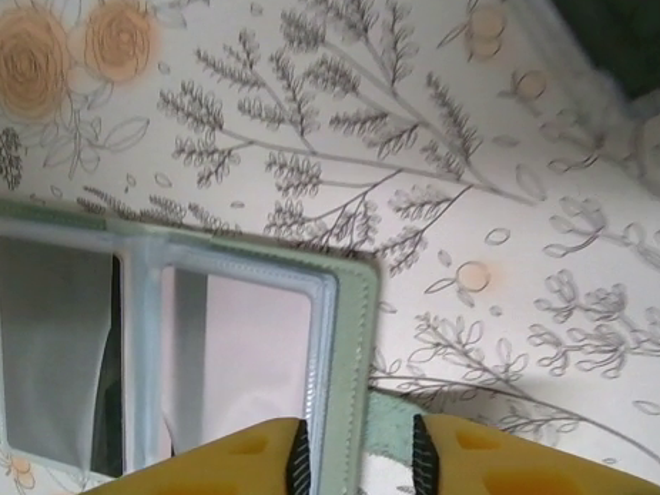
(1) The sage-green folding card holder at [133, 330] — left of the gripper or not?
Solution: Yes
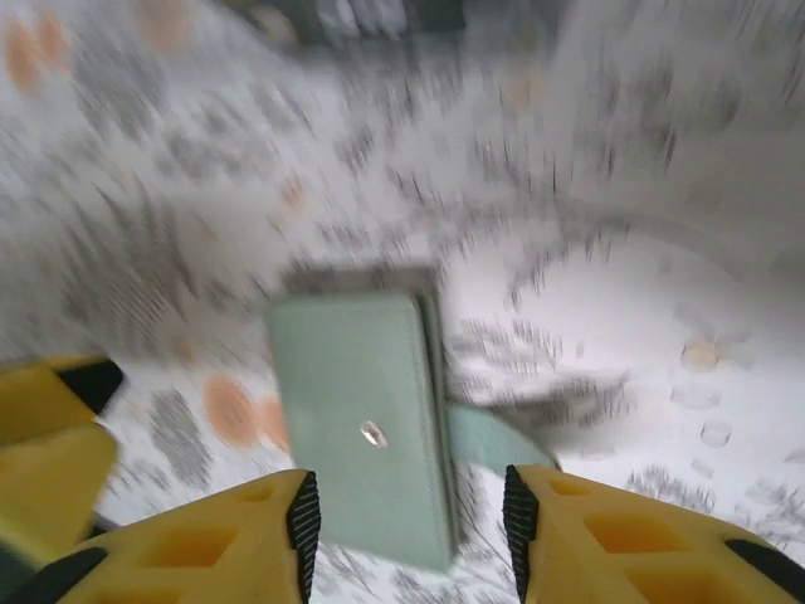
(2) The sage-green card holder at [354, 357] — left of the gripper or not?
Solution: Yes
